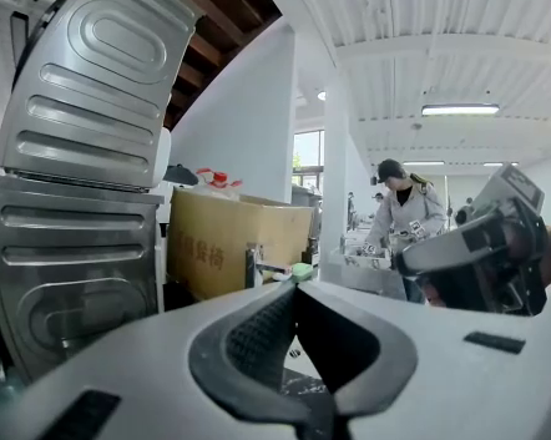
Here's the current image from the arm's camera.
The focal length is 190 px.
Operator: Report the depth value at pixel column 370, row 91. Use centimeters. Just the number.
Robot: 220
Operator: Depth to pixel column 303, row 143, please. Use centimeters. Just the number.
Robot: 408
Operator: At what distance from the camera does pixel column 395, row 127 appear? Use centimeters. Just the number.
Robot: 306
